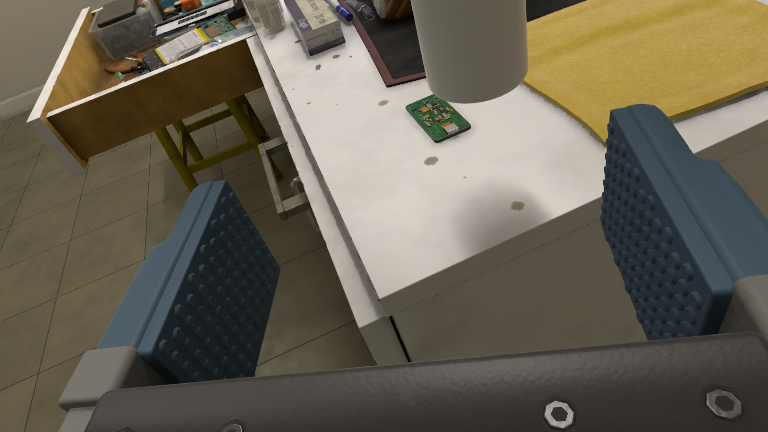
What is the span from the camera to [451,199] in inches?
12.06

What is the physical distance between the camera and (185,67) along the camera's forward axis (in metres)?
0.707

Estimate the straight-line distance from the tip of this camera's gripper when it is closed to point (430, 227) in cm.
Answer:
16.4

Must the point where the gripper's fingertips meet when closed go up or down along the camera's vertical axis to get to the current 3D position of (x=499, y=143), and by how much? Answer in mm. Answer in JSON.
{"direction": "up", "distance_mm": 46}

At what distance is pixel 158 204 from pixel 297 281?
799mm

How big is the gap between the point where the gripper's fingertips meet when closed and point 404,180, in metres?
0.202

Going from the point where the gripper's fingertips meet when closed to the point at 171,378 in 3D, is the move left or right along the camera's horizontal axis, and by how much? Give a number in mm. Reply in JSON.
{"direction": "left", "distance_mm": 52}

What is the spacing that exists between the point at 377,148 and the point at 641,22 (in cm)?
23.9

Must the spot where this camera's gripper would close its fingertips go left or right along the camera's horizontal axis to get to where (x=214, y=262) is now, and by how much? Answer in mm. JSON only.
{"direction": "left", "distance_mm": 49}

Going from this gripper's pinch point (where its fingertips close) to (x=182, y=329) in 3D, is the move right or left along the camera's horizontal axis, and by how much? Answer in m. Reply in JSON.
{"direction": "left", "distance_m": 0.051}

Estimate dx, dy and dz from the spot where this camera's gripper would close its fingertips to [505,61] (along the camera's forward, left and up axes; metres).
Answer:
(0.093, -0.047, 0.068)

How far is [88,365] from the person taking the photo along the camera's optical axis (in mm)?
89

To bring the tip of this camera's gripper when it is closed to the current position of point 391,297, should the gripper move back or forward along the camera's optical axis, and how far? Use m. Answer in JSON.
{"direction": "forward", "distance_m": 0.135}

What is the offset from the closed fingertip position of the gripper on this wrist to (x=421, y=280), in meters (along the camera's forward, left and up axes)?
(0.136, -0.011, -0.039)

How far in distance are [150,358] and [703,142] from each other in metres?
0.313

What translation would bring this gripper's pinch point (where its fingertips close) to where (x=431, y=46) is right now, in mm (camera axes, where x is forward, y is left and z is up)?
(95, -13, 75)

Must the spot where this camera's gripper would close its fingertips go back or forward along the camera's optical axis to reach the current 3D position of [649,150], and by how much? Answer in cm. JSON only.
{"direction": "back", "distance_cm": 3.5}

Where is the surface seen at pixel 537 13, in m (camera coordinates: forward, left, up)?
(0.454, -0.144, 0.190)

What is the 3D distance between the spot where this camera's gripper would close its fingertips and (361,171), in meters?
0.224

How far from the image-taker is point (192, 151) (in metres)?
1.883
